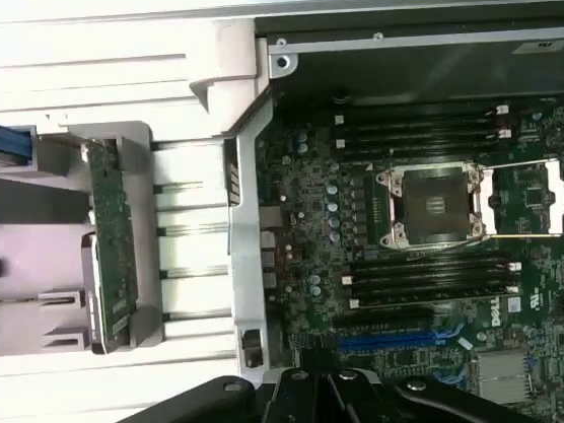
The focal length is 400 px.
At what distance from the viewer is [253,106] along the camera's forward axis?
224mm

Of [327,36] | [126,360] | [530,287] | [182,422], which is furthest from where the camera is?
[126,360]

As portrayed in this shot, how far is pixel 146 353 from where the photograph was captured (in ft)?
1.22

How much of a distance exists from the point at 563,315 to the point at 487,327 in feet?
0.23

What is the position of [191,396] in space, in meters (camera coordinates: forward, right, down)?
(0.095, -0.022, 0.044)

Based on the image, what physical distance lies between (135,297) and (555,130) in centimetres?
40.9

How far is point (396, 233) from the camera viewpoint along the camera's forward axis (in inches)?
13.73

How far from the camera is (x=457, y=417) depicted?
8.8cm

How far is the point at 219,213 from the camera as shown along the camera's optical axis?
0.37 meters

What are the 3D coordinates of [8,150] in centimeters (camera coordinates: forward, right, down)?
(33.3, -22.3, -5.0)

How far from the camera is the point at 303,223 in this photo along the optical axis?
0.35 m

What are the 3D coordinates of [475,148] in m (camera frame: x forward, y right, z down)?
(0.348, 0.171, -0.056)

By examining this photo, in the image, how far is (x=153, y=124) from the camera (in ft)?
1.23

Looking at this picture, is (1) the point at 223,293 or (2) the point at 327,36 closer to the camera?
(2) the point at 327,36

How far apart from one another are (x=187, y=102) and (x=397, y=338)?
0.29m

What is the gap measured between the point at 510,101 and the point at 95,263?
1.248ft

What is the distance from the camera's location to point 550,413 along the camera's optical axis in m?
0.34

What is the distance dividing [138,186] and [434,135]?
271 millimetres

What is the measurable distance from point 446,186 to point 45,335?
1.252ft

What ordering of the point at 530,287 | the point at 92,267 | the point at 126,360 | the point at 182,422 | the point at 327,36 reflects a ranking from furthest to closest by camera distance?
the point at 126,360
the point at 530,287
the point at 92,267
the point at 327,36
the point at 182,422

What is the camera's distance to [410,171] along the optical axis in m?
0.35

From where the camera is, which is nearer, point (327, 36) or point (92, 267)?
point (327, 36)

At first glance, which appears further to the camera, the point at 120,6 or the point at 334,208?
the point at 120,6
